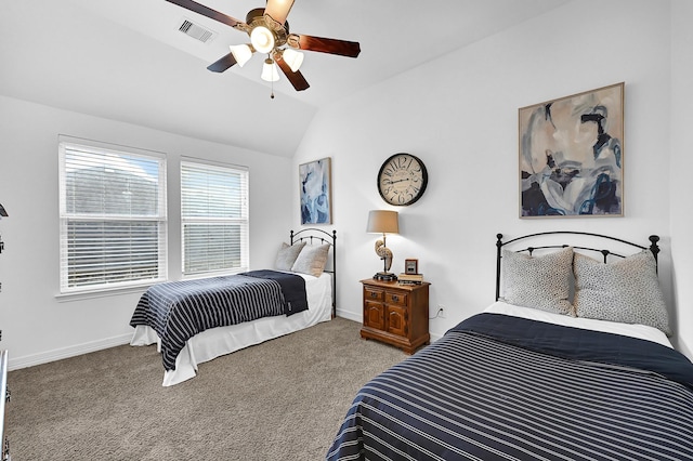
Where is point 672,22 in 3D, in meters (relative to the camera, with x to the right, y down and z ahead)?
(2.15, -1.37, 2.04)

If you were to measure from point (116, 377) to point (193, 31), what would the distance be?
3.16 m

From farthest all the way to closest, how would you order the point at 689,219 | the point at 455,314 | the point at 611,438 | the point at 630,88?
the point at 455,314, the point at 630,88, the point at 689,219, the point at 611,438

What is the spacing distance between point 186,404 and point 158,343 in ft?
3.93

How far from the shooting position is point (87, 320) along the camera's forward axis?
10.8 ft

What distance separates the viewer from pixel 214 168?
439 cm

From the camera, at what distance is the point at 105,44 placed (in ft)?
9.25

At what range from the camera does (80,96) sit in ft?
10.2

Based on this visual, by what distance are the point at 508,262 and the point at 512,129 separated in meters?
1.22

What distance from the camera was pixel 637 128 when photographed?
2.23m

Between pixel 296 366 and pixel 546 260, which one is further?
pixel 296 366

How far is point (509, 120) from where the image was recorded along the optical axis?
2824mm

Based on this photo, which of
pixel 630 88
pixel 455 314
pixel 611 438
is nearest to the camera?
pixel 611 438

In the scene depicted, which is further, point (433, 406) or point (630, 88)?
point (630, 88)

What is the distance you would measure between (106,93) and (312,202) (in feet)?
8.86

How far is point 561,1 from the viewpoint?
2.49 m

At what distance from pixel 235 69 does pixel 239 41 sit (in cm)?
68

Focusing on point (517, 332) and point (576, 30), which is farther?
point (576, 30)

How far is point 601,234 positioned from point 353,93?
3179mm

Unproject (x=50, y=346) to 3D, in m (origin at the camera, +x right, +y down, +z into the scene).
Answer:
(-2.93, 1.15, 3.06)

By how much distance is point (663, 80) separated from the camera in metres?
2.14

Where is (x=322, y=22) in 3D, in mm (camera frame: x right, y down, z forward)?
(-212, -1816, 2693)

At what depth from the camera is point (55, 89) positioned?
9.75 feet
